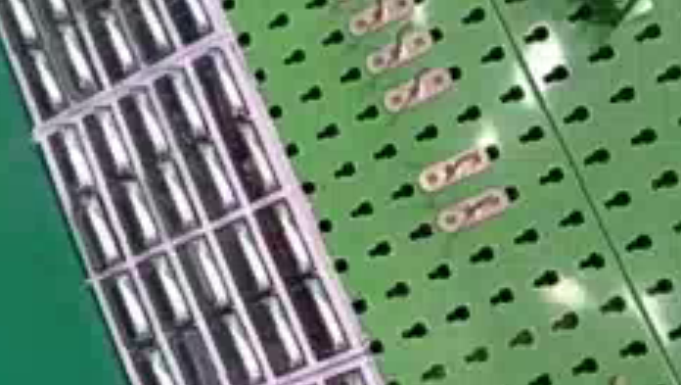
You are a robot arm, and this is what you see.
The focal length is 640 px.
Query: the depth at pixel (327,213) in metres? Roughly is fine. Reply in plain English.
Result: Maybe 0.75 metres.
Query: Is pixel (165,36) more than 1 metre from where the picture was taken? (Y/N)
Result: N
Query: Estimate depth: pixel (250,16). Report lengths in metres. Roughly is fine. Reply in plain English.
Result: 0.79 metres.
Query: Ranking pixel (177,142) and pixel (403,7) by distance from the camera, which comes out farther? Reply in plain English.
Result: I'd go with pixel (403,7).
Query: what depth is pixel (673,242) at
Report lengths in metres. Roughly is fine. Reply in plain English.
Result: It's about 0.72 metres away.
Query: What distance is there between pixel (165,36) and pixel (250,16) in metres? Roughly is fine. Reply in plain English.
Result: Somewhere around 0.19 metres.
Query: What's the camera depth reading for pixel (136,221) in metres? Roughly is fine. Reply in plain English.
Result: I'd say 0.60 metres.
